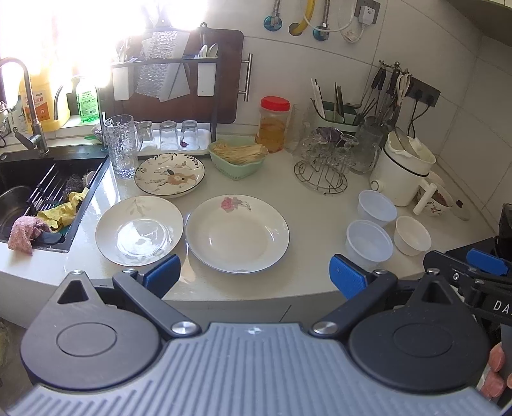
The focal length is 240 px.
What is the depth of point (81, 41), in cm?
55.9
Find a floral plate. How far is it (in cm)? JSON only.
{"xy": [168, 175], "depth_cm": 60.4}
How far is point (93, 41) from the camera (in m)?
0.53
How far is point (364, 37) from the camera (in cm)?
62.0
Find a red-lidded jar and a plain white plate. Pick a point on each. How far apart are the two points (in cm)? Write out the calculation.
Red-lidded jar: at (274, 110), depth ≈ 69.3 cm
Plain white plate: at (237, 234), depth ≈ 49.5 cm
Offset across the image ≈ 35.6 cm
Depth offset = 69.3 − 49.5 = 19.8 cm
Straight-line distance = √(offset across the image² + depth offset²) = √(35.6² + 19.8²) = 40.7 cm
